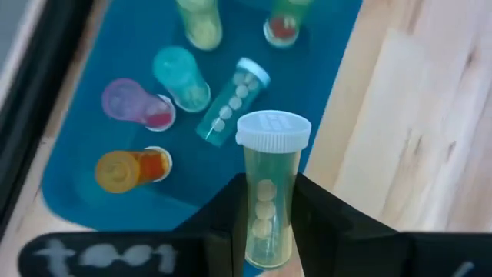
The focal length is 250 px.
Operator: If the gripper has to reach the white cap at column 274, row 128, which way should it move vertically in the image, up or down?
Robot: up
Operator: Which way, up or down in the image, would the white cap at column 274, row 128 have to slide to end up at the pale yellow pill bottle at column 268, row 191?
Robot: down
